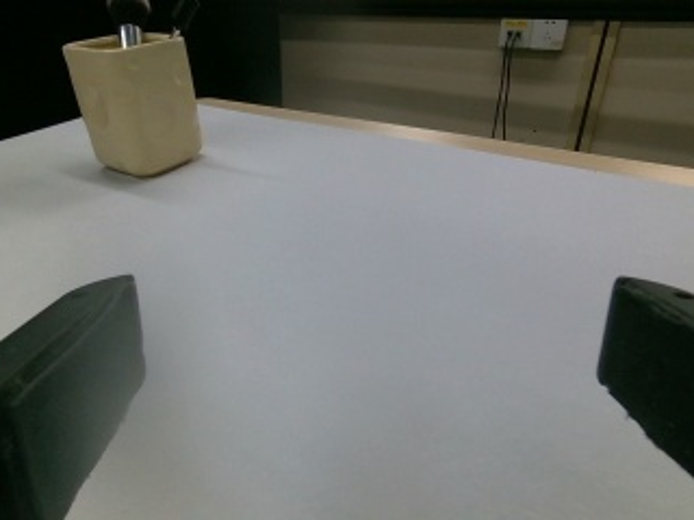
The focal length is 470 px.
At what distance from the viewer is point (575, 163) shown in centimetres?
46.1

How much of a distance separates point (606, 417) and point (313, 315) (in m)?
0.138

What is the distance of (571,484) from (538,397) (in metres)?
0.038

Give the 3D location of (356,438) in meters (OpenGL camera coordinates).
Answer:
(0.004, -0.070, -0.184)

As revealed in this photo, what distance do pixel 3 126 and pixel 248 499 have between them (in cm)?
91.5

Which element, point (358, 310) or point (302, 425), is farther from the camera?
point (358, 310)

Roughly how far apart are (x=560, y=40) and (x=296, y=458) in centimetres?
143.2

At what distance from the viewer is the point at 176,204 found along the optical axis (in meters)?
0.367

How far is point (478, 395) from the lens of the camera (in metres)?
0.201

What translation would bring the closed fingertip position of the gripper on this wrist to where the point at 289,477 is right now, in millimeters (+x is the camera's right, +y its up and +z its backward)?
(-25, -73, -58)

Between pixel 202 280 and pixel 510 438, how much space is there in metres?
0.185

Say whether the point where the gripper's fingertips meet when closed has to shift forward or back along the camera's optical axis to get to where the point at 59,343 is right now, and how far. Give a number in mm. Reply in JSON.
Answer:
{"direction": "back", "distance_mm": 50}

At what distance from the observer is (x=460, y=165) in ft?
1.358

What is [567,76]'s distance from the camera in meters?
1.335

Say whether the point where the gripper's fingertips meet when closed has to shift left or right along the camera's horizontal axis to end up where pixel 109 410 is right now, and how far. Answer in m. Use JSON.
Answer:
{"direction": "left", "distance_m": 0.042}

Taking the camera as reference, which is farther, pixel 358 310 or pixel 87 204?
pixel 87 204

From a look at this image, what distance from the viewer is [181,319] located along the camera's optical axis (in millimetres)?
248

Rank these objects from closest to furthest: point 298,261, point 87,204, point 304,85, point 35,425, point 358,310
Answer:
point 35,425 < point 358,310 < point 298,261 < point 87,204 < point 304,85

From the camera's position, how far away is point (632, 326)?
8.7 centimetres

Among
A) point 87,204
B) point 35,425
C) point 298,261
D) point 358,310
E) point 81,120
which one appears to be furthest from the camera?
point 81,120

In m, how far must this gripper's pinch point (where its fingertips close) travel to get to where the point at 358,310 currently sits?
0.139

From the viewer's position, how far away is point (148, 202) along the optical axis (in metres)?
0.371

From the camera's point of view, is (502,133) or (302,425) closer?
(302,425)

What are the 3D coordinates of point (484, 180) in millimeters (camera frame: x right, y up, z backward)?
(111, 64, -386)

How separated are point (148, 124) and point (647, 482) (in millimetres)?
402

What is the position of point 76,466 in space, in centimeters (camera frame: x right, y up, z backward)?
(-3.8, -3.0, -6.5)

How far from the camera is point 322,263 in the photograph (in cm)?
29.0
